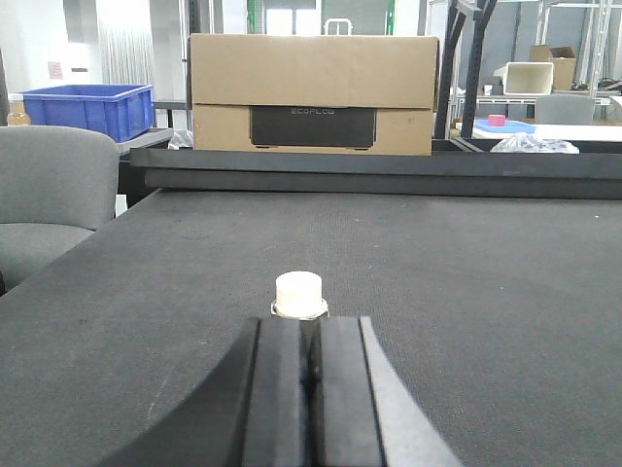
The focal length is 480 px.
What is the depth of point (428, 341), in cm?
42.2
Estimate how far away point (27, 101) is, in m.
1.354
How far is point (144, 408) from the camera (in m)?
0.340
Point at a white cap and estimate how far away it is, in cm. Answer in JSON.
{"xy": [298, 290], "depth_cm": 32.2}
